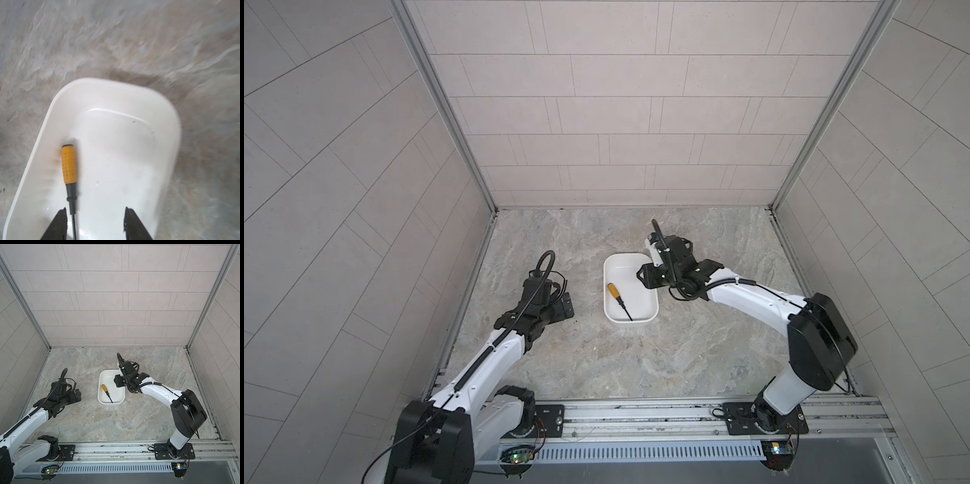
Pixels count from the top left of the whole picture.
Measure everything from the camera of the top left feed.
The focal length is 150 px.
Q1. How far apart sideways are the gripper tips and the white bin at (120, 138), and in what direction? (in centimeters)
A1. 3.7 centimetres to the right

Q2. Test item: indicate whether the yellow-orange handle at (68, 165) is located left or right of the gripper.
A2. left

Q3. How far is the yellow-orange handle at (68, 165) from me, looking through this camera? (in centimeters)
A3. 22.9 centimetres

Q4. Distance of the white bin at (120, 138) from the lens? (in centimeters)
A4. 23.1 centimetres

